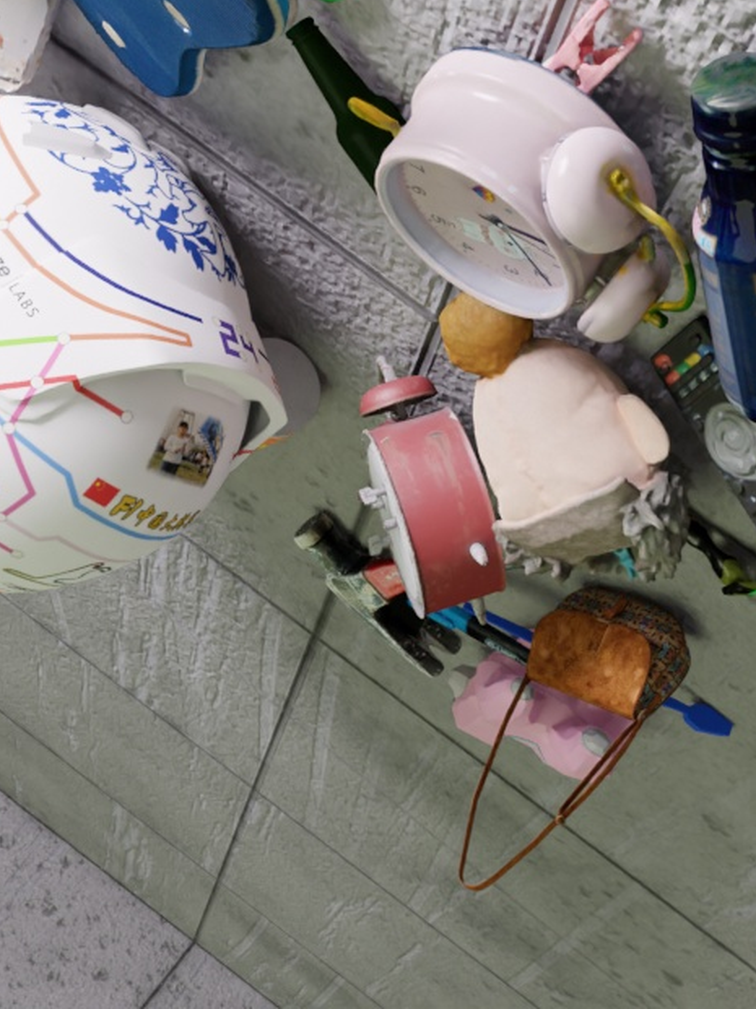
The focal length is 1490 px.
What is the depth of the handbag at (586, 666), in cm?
85.9
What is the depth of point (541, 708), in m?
0.98
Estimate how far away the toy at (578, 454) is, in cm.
74.7
